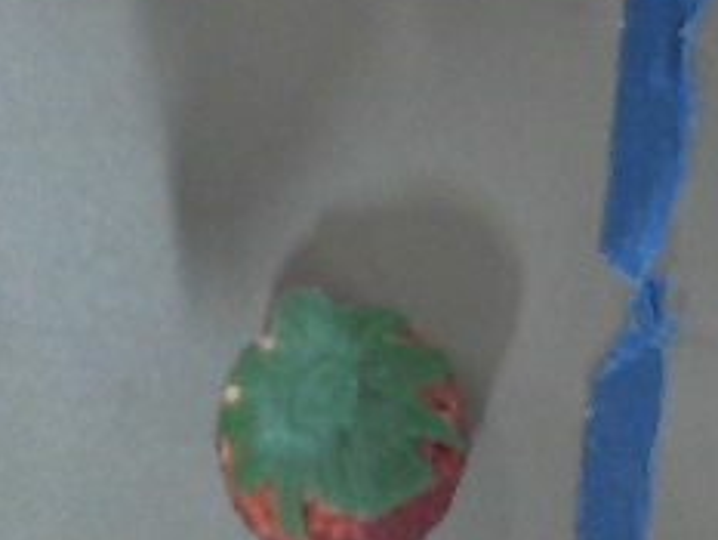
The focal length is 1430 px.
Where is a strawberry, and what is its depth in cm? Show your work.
Pixel: (340, 442)
Endpoints: (220, 427), (463, 427)
Span in the image = 463 - 220 = 243 px
True span ≈ 2.8 cm
Depth = focal length × true span / span in the image = 1430 × 2.8 / 243 = 16.5 cm
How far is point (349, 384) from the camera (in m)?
0.163
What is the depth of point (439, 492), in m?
0.164
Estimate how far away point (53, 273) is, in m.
0.186
